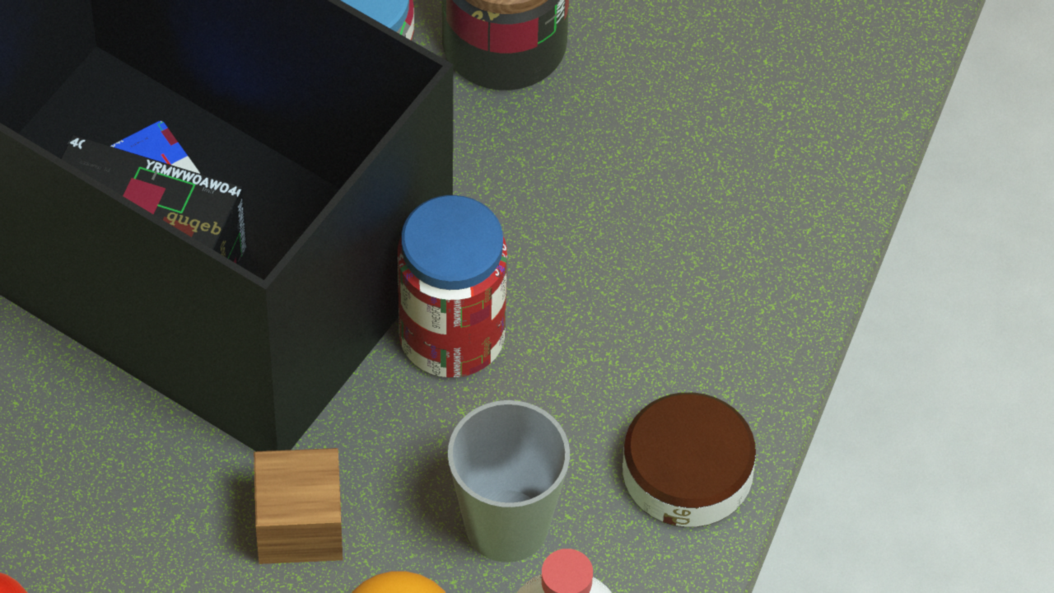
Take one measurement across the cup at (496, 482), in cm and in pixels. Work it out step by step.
Actual span ≈ 7.4 cm
Edges: (456, 493), (567, 465)
Span in the image = √((567 − 456)² + (493 − 465)²) = 114 px
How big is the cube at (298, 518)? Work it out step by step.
Actual span ≈ 7.3 cm
Edges: (295, 449), (300, 561)
Span in the image = √((300 − 295)² + (561 − 449)²) = 112 px
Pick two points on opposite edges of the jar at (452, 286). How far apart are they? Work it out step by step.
Actual span ≈ 6.9 cm
Edges: (398, 286), (506, 286)
Span in the image = 506 − 398 = 108 px
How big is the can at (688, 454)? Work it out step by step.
Actual span ≈ 8.8 cm
Edges: (679, 525), (697, 393)
Span in the image = √((697 − 679)² + (525 − 393)²) = 133 px
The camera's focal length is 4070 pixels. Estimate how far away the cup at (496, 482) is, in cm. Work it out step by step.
Depth = focal length × actual span / span in the image = 4070 × 7.4 / 114 = 264.2 cm
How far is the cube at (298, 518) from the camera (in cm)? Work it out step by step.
Depth = focal length × actual span / span in the image = 4070 × 7.3 / 112 = 265.3 cm
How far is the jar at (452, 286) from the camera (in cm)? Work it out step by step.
Depth = focal length × actual span / span in the image = 4070 × 6.9 / 108 = 260.0 cm
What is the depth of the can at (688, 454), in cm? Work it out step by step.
Depth = focal length × actual span / span in the image = 4070 × 8.8 / 133 = 269.3 cm
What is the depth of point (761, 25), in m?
2.834
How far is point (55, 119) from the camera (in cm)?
278.0
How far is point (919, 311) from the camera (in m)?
3.479
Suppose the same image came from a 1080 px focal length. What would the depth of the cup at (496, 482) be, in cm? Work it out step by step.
Depth = focal length × actual span / span in the image = 1080 × 7.4 / 114 = 70.1 cm
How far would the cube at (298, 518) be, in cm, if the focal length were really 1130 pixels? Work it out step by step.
Depth = focal length × actual span / span in the image = 1130 × 7.3 / 112 = 73.7 cm
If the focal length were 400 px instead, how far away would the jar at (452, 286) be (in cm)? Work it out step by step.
Depth = focal length × actual span / span in the image = 400 × 6.9 / 108 = 25.6 cm
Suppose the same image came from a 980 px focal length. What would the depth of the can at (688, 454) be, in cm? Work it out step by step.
Depth = focal length × actual span / span in the image = 980 × 8.8 / 133 = 64.8 cm
